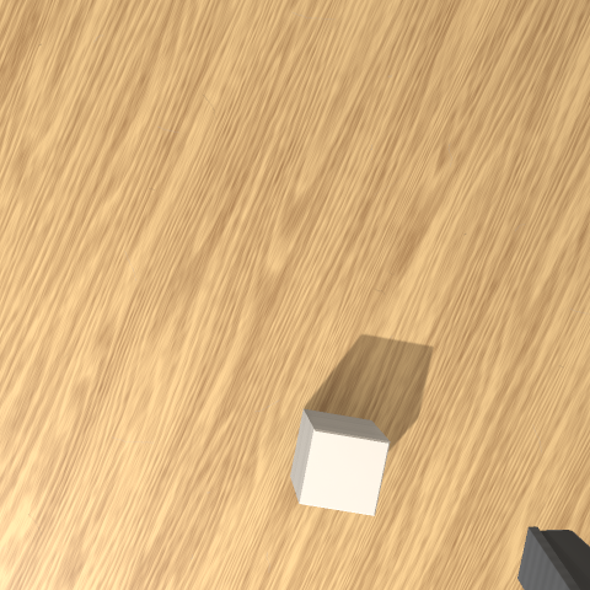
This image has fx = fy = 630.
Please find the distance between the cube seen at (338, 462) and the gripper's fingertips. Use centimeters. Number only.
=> 24.4
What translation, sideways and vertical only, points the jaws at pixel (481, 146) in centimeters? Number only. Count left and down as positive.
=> [-15.9, -3.1]
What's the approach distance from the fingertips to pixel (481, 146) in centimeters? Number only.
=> 28.8
